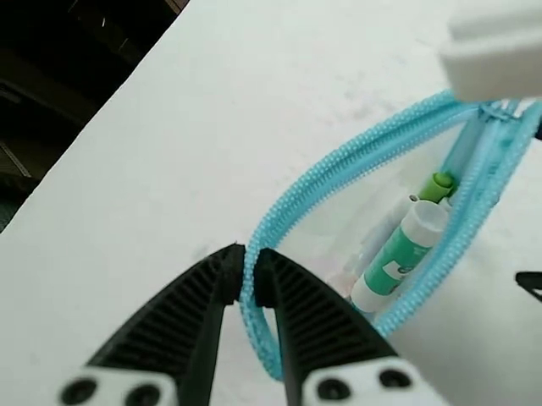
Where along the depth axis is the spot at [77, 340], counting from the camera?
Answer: roughly 0.428 m
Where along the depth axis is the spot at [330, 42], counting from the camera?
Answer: roughly 0.400 m
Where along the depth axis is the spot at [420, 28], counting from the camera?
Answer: roughly 0.363 m
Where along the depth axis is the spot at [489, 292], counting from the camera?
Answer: roughly 0.283 m
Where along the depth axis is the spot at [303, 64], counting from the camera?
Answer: roughly 0.406 m
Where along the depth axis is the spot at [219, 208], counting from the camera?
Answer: roughly 0.400 m
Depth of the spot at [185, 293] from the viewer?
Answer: roughly 0.106 m
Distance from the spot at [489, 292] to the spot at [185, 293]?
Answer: roughly 0.259 m
